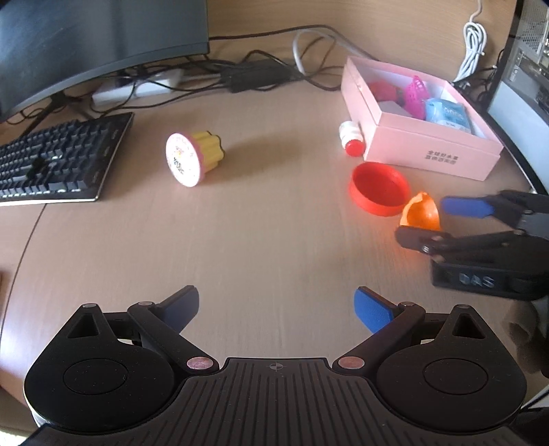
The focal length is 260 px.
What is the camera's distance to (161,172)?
0.264 metres

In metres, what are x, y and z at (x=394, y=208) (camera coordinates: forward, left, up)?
(0.224, -0.112, 0.017)

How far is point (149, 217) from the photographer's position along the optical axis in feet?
0.751

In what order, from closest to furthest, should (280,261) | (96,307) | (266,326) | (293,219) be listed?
1. (96,307)
2. (266,326)
3. (280,261)
4. (293,219)

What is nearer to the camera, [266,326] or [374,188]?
[266,326]

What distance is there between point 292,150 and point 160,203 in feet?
0.514

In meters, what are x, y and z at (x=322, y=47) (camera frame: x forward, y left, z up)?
(0.382, -0.084, 0.326)

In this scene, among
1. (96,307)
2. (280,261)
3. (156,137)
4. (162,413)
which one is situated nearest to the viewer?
(162,413)

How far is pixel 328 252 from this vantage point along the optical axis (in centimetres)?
21.2

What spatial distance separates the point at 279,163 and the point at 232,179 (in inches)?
2.13

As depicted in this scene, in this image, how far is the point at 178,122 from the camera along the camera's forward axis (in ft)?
1.056

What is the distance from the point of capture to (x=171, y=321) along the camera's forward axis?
10.1 cm

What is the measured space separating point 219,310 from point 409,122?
0.838 feet

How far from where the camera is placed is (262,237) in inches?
8.63

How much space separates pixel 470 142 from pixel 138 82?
522mm

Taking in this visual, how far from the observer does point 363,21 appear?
0.327m

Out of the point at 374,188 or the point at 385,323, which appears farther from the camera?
the point at 374,188

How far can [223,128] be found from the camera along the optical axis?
0.310 metres

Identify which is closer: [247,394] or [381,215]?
[247,394]

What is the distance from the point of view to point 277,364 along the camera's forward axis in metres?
0.061

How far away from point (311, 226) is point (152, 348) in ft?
0.580

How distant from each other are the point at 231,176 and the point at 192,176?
0.141 feet

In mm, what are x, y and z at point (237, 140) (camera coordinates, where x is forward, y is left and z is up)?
(296, 47, 104)
